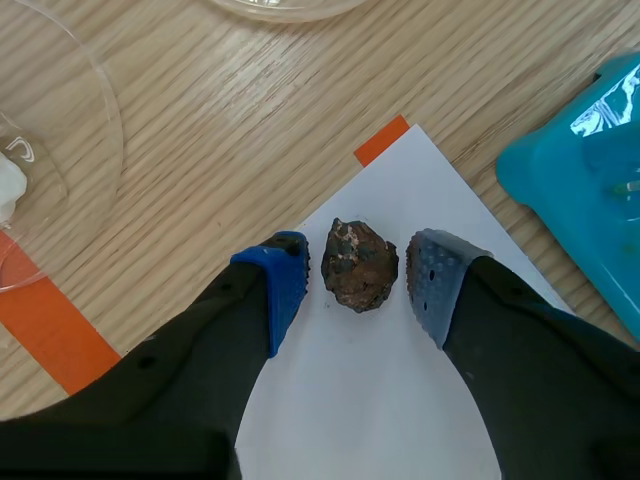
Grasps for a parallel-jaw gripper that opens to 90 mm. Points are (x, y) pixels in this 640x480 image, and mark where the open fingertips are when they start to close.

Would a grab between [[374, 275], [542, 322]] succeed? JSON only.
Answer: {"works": false, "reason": "finger_hits_object"}

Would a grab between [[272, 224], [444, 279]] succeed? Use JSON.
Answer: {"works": true}

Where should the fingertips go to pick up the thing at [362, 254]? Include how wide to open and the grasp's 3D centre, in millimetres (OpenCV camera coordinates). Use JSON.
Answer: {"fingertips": [[318, 329], [393, 199]], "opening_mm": 45, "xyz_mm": [10, 5, 118]}

